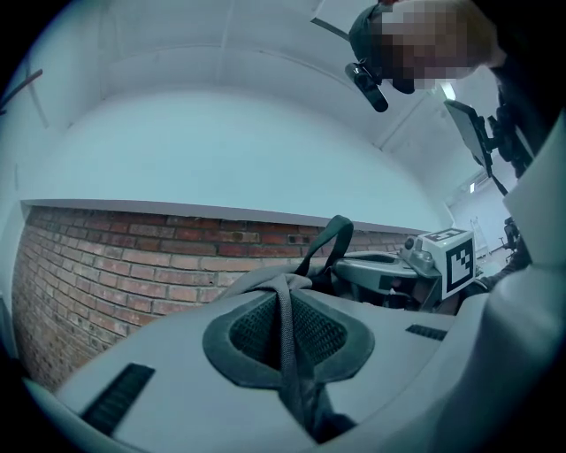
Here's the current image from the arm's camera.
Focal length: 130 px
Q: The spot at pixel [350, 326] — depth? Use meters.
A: 0.052 m or so.
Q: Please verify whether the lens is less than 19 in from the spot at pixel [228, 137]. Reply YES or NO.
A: NO
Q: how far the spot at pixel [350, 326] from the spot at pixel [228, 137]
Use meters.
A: Straight line: 0.846 m.
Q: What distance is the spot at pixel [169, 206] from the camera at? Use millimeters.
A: Roughly 398 mm from the viewpoint.
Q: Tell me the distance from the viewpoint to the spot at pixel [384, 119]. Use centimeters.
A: It's about 149.4 cm away.
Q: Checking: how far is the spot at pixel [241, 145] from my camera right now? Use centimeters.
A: Roughly 62.4 cm.
